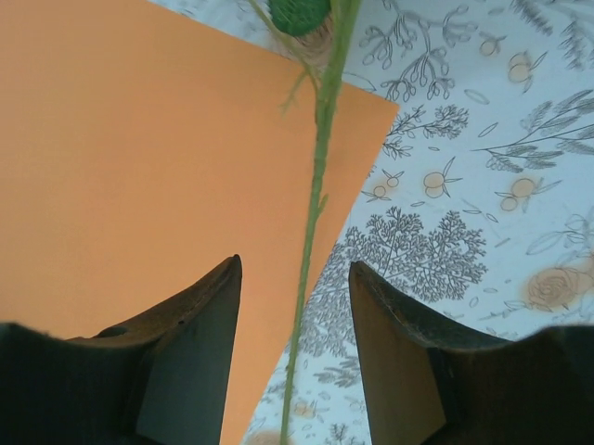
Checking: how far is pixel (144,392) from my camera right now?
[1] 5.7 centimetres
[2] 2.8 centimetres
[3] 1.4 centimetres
[1]
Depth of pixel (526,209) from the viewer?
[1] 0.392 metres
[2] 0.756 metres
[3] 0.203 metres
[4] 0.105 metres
[3]
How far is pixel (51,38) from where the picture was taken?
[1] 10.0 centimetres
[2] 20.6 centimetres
[2]
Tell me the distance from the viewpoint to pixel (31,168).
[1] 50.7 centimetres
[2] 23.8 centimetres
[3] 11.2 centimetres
[2]
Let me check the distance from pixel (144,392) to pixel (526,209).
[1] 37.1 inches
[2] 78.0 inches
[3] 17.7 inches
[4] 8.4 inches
[4]
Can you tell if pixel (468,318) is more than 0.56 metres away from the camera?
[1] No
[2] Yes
[1]
